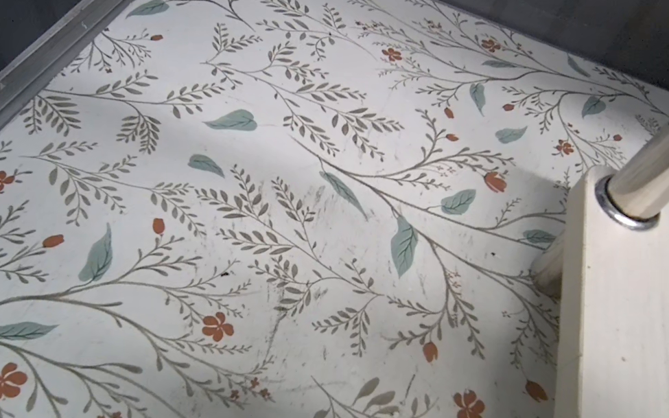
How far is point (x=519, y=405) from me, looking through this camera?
approximately 8.7 inches
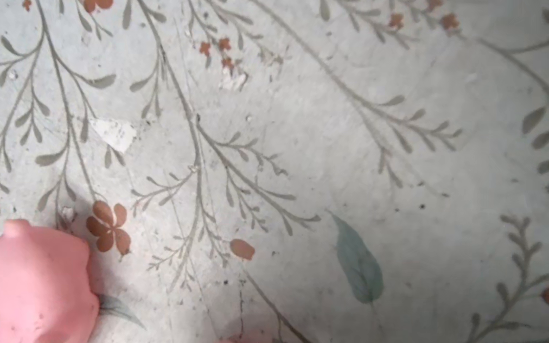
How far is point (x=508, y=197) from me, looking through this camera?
approximately 4.0 inches
